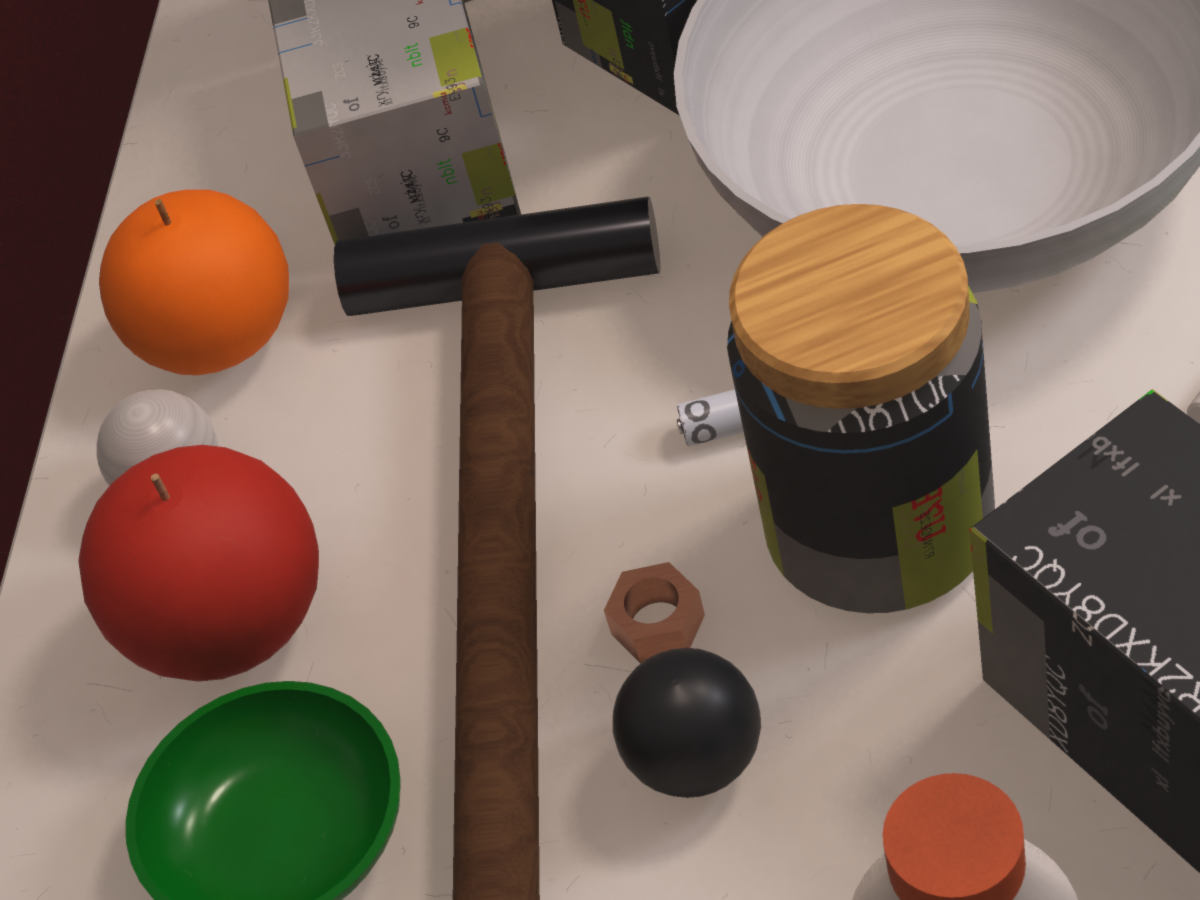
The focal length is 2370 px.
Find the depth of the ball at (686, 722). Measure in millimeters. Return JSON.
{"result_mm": 661}
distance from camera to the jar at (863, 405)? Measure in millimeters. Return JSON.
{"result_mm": 640}
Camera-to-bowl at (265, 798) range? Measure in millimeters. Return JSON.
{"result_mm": 712}
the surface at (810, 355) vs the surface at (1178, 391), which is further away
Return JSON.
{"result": "surface at (1178, 391)"}
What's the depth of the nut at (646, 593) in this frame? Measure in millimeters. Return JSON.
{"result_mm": 731}
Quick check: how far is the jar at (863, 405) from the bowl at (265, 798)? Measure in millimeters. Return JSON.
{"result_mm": 220}
